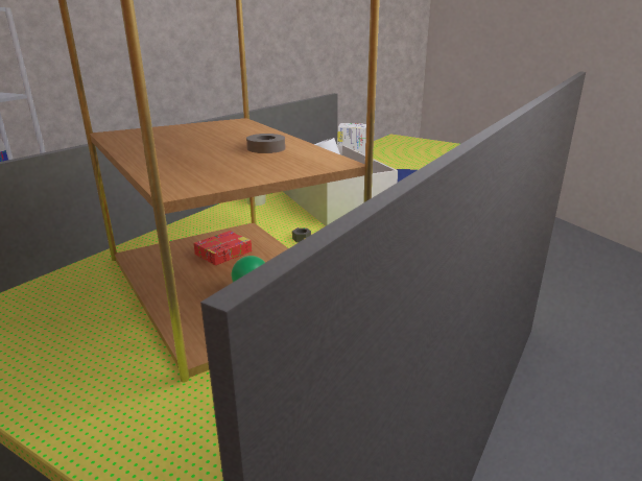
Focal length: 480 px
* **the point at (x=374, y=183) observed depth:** 120.0 cm
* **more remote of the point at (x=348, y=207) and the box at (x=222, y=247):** the point at (x=348, y=207)
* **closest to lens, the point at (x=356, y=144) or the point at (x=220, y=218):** the point at (x=220, y=218)
